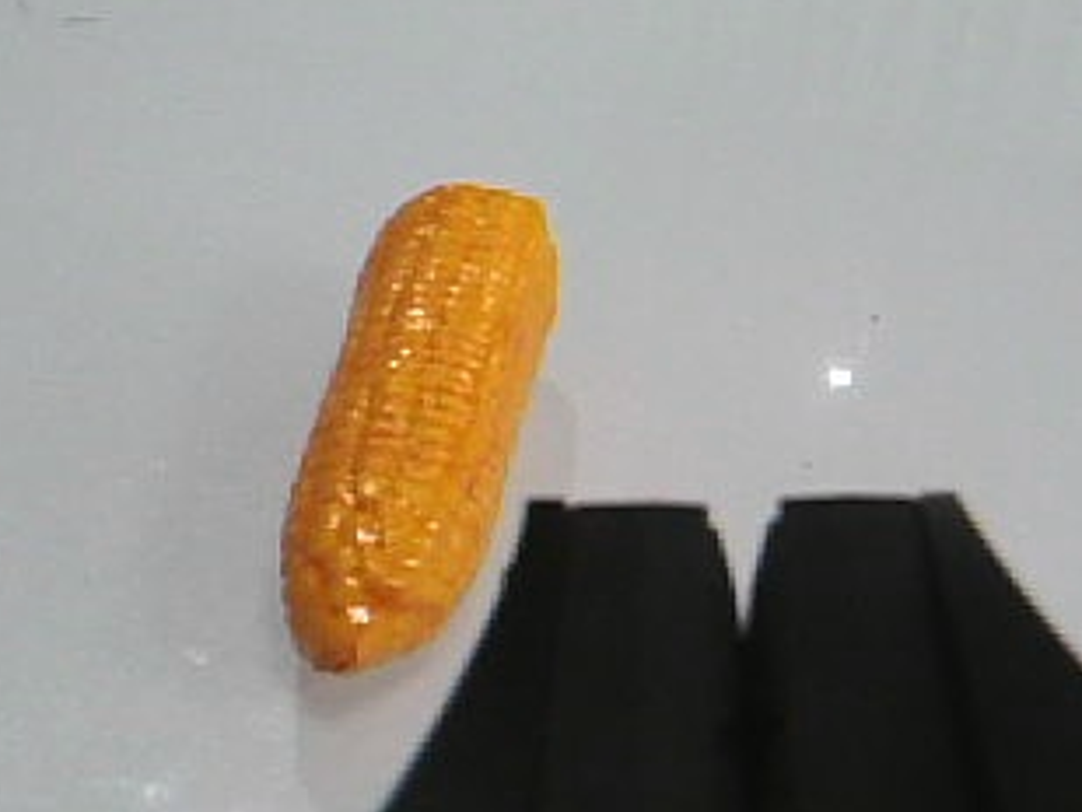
The camera depth at the corn is 321 millimetres.
Measured across, the corn comes to 38 millimetres.
